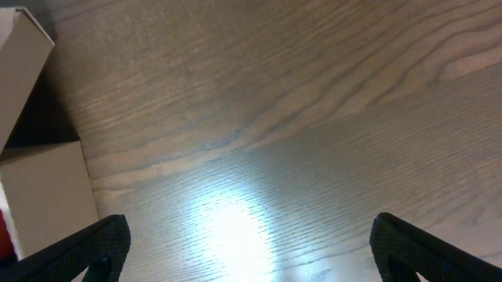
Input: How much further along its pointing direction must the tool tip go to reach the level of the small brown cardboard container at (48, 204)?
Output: Approximately 11.5 cm
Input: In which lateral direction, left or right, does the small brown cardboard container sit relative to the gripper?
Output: Left
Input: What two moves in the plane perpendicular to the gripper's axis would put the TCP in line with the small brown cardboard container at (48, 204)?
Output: Left 18.8 cm / down 8.1 cm
